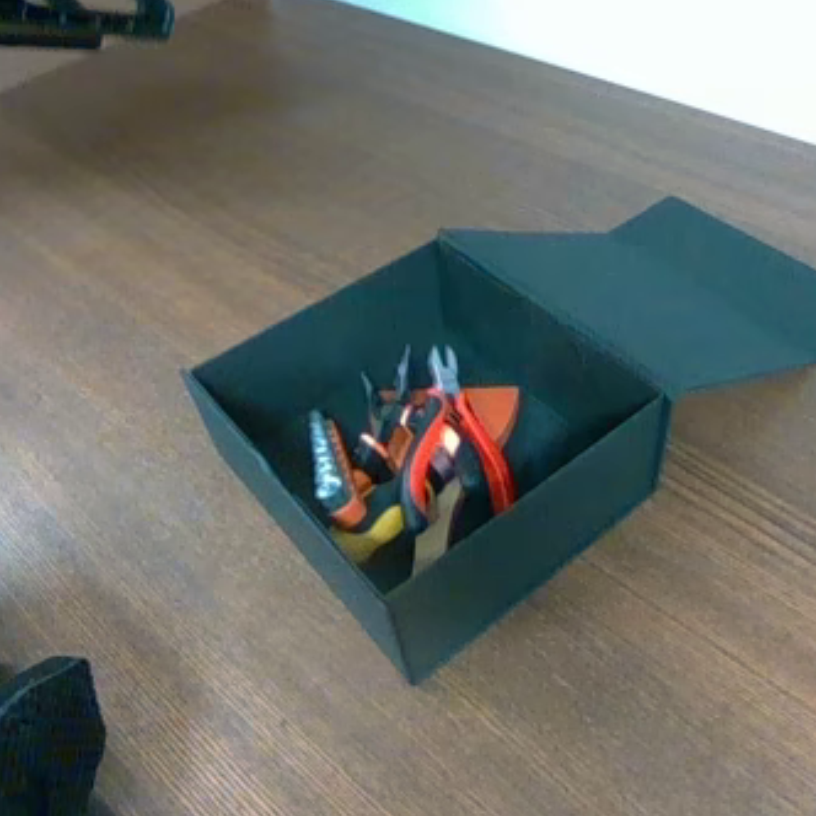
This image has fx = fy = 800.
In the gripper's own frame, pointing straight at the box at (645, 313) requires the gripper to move down.
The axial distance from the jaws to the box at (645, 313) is 0.40 m.
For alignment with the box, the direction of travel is right.
